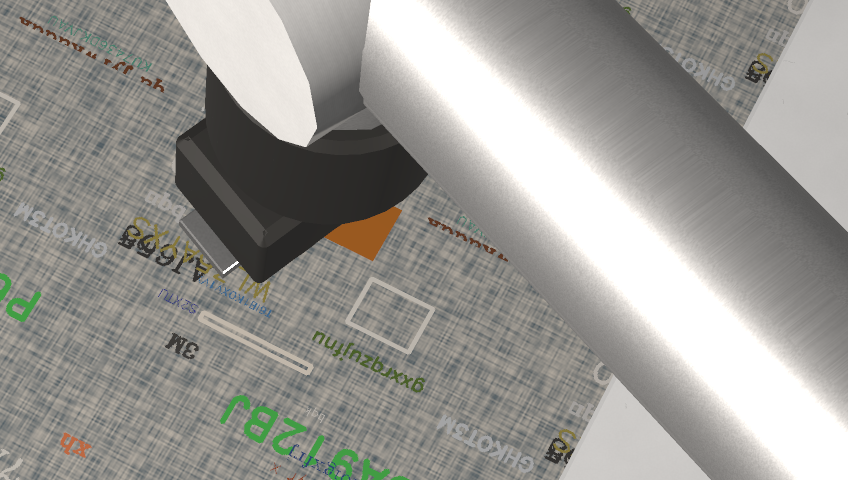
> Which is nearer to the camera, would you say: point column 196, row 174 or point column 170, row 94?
point column 196, row 174
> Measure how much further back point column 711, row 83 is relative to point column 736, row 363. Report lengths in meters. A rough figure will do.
1.4 m
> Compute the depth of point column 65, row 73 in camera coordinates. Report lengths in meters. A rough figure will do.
1.9 m
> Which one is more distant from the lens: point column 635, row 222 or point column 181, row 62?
point column 181, row 62
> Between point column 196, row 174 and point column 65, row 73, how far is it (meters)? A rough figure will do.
1.1 m
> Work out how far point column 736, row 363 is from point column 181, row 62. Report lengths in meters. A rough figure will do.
1.4 m
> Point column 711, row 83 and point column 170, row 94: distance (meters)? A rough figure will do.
0.4 m
